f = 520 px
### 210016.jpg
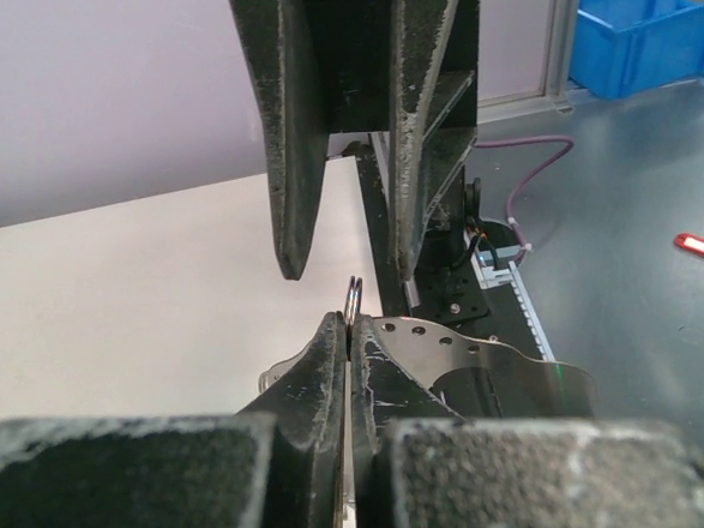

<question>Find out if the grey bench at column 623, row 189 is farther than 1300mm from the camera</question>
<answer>Nope</answer>
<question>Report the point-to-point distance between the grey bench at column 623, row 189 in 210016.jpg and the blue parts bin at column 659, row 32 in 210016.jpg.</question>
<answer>242mm</answer>
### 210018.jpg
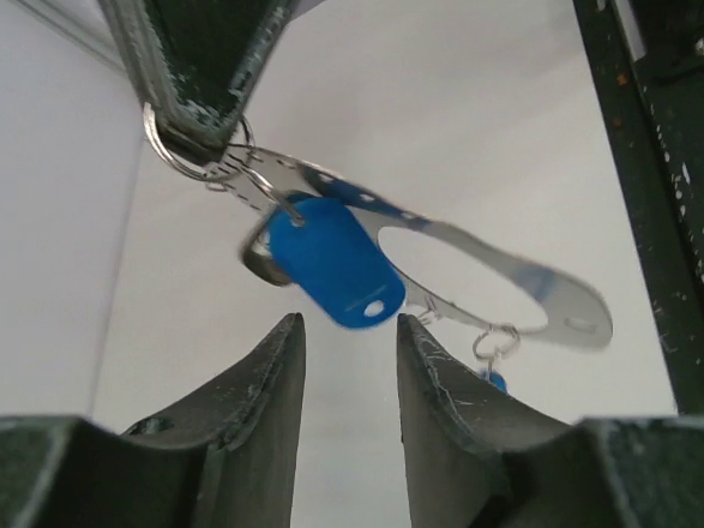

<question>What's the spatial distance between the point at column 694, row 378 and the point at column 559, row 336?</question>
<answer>91mm</answer>
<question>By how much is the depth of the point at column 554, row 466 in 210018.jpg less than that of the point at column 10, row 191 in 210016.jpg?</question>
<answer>822mm</answer>
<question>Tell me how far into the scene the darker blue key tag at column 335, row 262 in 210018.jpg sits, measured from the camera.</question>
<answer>128mm</answer>
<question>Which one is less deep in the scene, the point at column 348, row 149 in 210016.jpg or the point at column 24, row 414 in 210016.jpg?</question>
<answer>The point at column 24, row 414 in 210016.jpg</answer>
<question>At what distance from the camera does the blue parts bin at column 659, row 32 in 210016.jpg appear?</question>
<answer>704mm</answer>
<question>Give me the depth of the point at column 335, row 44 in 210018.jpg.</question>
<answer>685mm</answer>
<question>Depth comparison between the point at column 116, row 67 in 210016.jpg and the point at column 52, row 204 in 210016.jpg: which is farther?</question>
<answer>The point at column 52, row 204 in 210016.jpg</answer>
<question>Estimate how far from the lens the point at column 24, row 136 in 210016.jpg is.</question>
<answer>789mm</answer>
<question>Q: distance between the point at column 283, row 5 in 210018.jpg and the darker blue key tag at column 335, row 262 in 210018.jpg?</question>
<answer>61mm</answer>
